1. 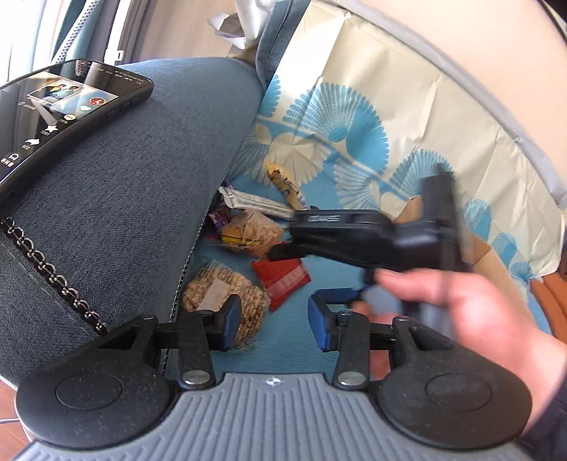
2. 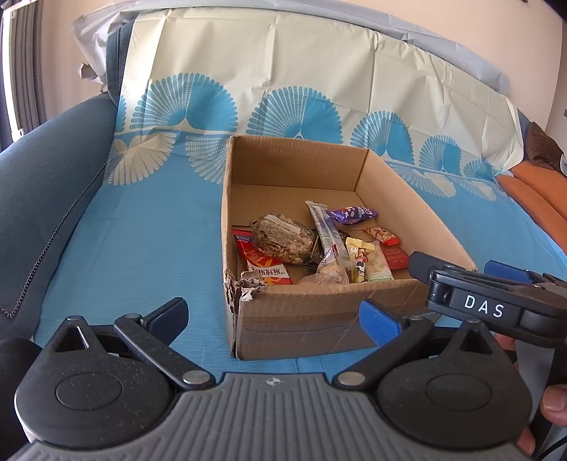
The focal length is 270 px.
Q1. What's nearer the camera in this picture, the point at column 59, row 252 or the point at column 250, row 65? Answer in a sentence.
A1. Looking at the point at column 59, row 252 and the point at column 250, row 65, what sits nearer the lens is the point at column 59, row 252.

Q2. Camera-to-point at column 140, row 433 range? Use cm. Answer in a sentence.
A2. The camera sees the point at column 140, row 433 at a depth of 3.7 cm.

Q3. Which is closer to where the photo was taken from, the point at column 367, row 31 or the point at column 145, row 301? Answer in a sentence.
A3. Between the point at column 367, row 31 and the point at column 145, row 301, the one more in the foreground is the point at column 145, row 301.

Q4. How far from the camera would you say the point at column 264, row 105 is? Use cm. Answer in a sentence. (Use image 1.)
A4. The distance from the camera to the point at column 264, row 105 is 49.5 cm.

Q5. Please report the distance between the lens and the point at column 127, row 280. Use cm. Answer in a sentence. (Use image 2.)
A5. As far as I can tell, the point at column 127, row 280 is 32.4 cm from the camera.

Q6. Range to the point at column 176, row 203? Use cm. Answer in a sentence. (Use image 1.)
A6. The distance between the lens and the point at column 176, row 203 is 14.5 cm.

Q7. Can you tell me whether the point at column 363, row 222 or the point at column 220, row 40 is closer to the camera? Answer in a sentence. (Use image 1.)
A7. Checking the point at column 363, row 222 against the point at column 220, row 40, the one with less depth is the point at column 363, row 222.

